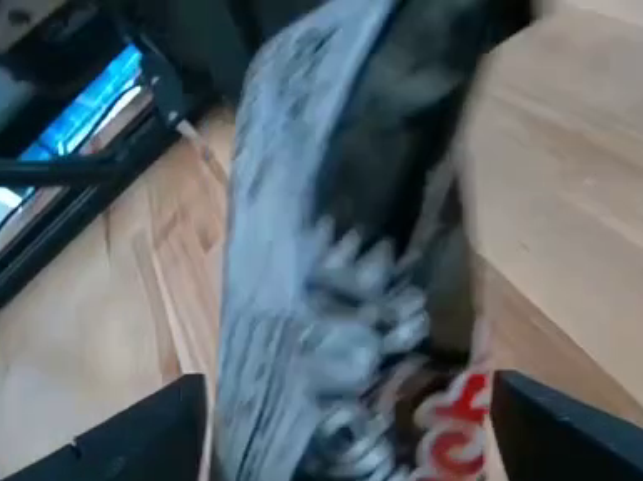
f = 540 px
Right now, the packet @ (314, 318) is 3.9 cm from the gripper tips.
